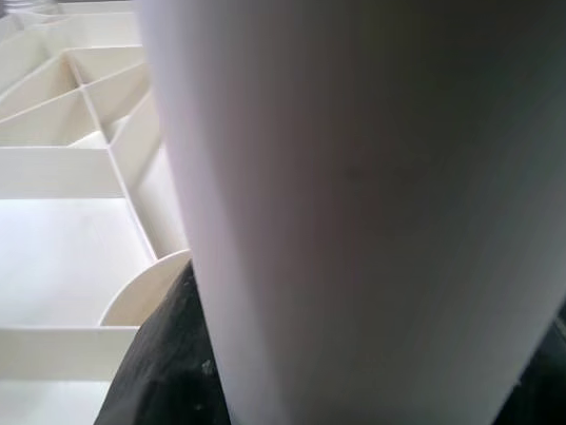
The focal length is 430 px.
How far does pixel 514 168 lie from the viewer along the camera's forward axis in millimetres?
46

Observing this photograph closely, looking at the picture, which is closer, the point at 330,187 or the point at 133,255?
the point at 330,187

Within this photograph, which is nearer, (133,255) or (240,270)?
(240,270)

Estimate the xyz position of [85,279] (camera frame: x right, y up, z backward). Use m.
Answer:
(-0.091, -0.031, -0.202)

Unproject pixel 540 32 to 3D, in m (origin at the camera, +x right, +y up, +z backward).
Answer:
(0.025, 0.018, -0.040)

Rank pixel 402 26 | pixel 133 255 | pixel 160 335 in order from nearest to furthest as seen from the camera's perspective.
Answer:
1. pixel 402 26
2. pixel 160 335
3. pixel 133 255

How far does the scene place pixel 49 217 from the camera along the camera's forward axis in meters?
0.244

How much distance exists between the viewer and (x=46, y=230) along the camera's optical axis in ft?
0.769

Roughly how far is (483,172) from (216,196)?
32 millimetres

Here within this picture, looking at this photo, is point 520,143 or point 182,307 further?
point 182,307

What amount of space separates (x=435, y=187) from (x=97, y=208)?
236mm

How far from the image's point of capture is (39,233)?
0.233 metres

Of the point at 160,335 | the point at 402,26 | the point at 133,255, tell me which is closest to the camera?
the point at 402,26

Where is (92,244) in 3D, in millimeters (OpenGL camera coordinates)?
(-99, -16, -224)

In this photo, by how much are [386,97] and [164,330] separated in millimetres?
44

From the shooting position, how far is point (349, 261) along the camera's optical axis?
53mm

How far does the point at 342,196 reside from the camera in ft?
0.162

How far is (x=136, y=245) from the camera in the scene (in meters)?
0.221

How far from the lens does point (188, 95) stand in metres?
0.052

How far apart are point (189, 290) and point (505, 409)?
0.050 metres

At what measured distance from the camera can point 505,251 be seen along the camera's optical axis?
2.02 inches
